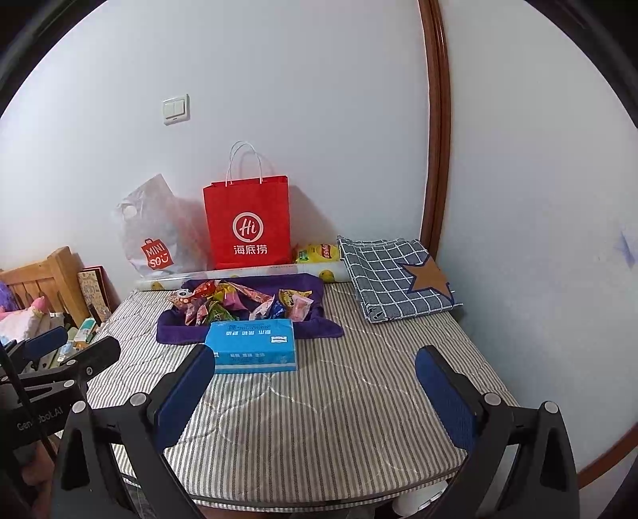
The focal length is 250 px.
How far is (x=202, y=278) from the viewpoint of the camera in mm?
623

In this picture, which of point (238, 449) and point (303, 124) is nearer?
point (238, 449)

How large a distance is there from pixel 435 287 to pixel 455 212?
258mm

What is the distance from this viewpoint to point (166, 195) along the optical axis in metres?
0.55

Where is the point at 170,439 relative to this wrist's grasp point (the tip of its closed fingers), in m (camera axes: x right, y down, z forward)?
(-0.051, 0.018, -0.070)

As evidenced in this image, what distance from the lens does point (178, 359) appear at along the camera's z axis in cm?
40.9

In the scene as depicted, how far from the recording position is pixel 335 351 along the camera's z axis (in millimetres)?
452

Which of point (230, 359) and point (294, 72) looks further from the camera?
point (294, 72)

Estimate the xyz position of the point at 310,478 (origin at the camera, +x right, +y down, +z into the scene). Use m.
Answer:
(-0.006, 0.256, 0.236)

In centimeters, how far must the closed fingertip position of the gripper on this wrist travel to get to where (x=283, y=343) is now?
27.2

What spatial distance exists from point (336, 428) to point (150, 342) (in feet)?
1.40

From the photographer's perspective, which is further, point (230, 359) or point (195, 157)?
point (195, 157)

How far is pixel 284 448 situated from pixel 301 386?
11.6 cm

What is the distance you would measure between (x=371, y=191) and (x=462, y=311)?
1.532 feet

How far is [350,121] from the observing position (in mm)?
609

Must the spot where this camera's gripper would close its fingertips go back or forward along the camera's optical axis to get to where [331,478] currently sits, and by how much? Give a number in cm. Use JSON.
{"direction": "forward", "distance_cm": 10.6}

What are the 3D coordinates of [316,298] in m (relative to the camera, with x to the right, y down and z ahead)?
(0.003, 0.048, 0.553)

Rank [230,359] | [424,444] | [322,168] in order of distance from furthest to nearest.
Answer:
1. [322,168]
2. [230,359]
3. [424,444]

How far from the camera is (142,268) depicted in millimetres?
615

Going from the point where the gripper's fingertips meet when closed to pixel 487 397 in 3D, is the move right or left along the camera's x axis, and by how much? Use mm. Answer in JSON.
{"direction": "right", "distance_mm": 60}

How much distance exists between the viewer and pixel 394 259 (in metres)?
0.69

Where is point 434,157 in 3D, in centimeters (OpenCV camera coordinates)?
(37.7, -38.1, 64.4)

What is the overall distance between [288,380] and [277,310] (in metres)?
0.15

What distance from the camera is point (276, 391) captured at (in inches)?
14.24

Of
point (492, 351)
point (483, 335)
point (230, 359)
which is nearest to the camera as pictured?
point (230, 359)

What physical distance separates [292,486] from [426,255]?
0.67 m

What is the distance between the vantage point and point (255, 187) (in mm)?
577
